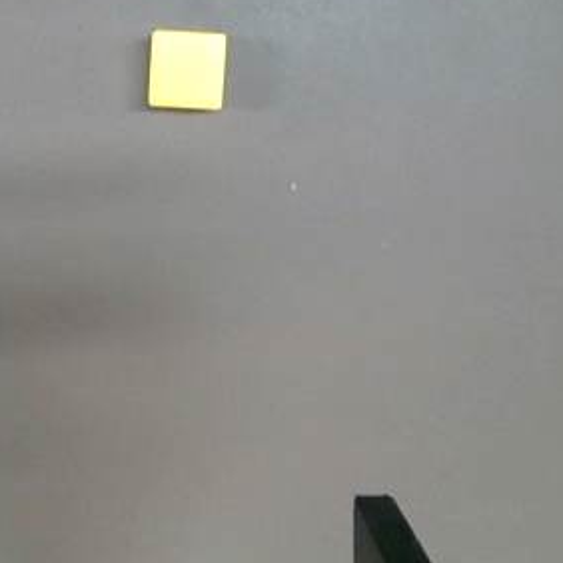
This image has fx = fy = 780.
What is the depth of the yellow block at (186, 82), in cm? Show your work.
Real size ≈ 5.0 cm
Edges: (185, 109), (190, 33)
Apparent size = sqrt((190 - 185)^2 + (109 - 33)^2) = 76 px
Depth = focal length * real size / apparent size = 780 * 5.0 / 76 = 51.3 cm
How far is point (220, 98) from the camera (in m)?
0.52
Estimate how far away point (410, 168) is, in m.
0.56
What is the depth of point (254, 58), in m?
0.55
